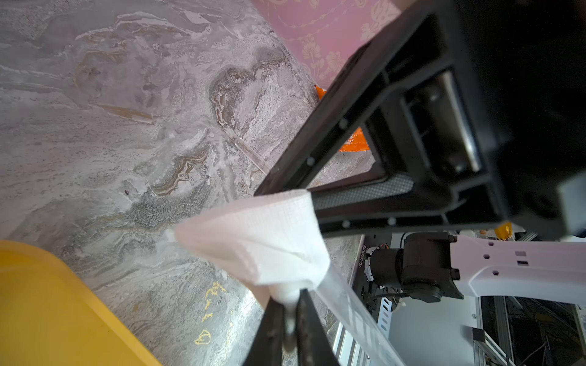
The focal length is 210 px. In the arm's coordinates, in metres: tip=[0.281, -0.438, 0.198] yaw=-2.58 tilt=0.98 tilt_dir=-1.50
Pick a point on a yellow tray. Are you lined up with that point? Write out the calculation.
Yellow tray: pixel (59, 328)
Spot straight below the gripper: (198, 275)
Error right in the image ≈ -0.103 m
Error up in the image ≈ -0.034 m
Image right, in the arm's axes = (cos(yaw), sin(yaw)) = (cos(-2.58), sin(-2.58)) = (-0.846, -0.533)
Image up, in the arm's axes = (-sin(yaw), cos(yaw)) = (0.533, -0.846)
Move = error right × image right + error up × image up = -0.103 × (-0.846, -0.533) + (-0.034) × (0.533, -0.846) = (0.069, 0.084) m
New position = tip + move = (0.281, -0.438) + (0.069, 0.084) = (0.350, -0.354) m
Length of the move = √(0.069² + 0.084²) = 0.109 m
Lined up (within 0.02 m)? 0.109 ≥ 0.02, so no
